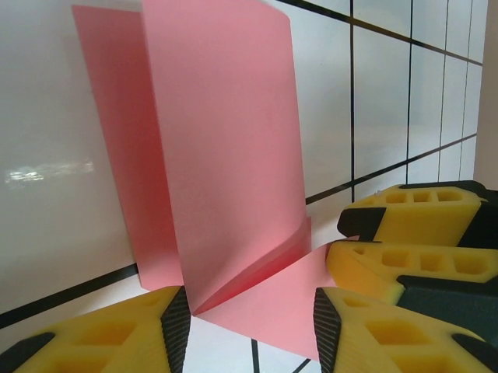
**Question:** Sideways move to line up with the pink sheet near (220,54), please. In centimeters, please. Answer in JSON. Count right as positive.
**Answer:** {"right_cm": -1.2}

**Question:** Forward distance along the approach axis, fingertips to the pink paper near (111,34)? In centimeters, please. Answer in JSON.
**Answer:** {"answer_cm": 3.3}

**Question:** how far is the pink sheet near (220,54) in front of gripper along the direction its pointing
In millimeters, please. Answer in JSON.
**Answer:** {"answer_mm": 58}

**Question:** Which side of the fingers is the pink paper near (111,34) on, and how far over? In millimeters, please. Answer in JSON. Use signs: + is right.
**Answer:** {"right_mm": -42}

